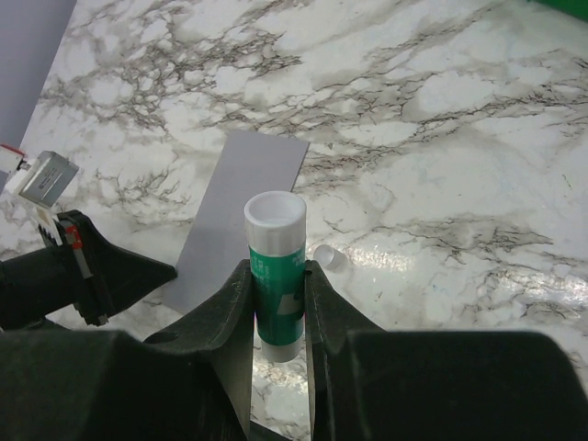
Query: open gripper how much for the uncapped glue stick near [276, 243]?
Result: 0.7 inches.
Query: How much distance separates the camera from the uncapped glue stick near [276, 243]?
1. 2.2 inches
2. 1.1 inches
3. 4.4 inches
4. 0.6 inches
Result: 3
